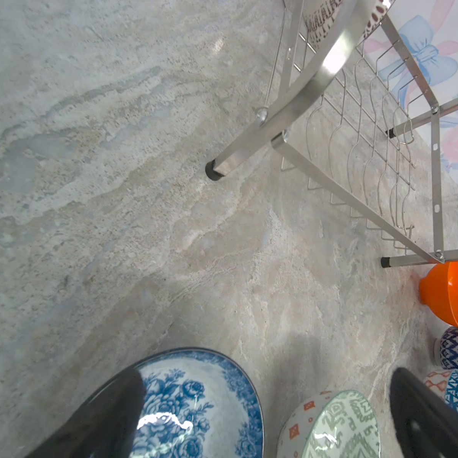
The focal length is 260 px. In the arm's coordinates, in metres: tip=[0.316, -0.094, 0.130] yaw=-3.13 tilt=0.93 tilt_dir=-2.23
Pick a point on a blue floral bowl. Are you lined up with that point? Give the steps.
Blue floral bowl: at (202, 414)
Where the gripper would land if lowered vertically: (192, 348)
Gap right in the picture ≈ 0.028 m
Gap up in the picture ≈ -0.051 m
Picture right, in the arm's axes = (cos(yaw), sin(yaw)) = (cos(-3.13), sin(-3.13)) = (-1.000, -0.012)
Picture up, in the arm's axes = (-sin(yaw), cos(yaw)) = (0.012, -1.000)
Move = gap right · picture right + gap up · picture up = 0.028 · (-1.000, -0.012) + (-0.051) · (0.012, -1.000) = (-0.029, 0.051) m
Goal = tip + move = (0.316, -0.094) + (-0.029, 0.051) = (0.287, -0.043) m
Distance to move = √((-0.029)² + 0.051²) = 0.059 m
Lined up (within 0.02 m)? 0.059 ≥ 0.02, so no
